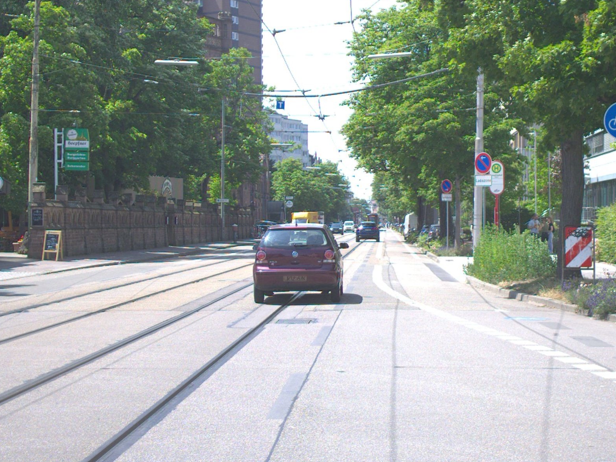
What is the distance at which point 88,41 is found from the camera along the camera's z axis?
195 feet

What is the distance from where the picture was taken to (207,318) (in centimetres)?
2196

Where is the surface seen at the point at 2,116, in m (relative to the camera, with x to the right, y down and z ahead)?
(-14.24, -5.30, 62.75)

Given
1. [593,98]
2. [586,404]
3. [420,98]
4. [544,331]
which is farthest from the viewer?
[420,98]

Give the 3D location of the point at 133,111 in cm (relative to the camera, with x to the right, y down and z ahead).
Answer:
(-906, -614, 6989)

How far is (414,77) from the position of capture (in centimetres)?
6418

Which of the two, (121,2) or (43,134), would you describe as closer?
(43,134)

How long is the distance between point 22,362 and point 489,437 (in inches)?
277

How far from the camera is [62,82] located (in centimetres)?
5722

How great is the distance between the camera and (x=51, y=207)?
50786mm

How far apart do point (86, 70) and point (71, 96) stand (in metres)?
3.98

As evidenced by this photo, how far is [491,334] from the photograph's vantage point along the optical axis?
18165 mm

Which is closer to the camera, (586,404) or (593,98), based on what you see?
(586,404)

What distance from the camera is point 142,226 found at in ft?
224

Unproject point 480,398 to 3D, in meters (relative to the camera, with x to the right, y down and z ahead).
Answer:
(1.47, 1.42, 11.45)

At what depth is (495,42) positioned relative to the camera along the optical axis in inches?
921

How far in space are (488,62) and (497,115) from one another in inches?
1530

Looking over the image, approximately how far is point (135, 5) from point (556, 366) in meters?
52.8

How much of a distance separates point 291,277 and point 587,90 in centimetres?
609

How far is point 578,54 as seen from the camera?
70.3 feet

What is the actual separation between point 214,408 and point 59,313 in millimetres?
12578

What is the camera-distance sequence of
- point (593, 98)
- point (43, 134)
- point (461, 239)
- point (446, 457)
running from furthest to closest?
point (461, 239) > point (43, 134) > point (593, 98) > point (446, 457)

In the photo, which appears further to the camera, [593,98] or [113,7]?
[113,7]
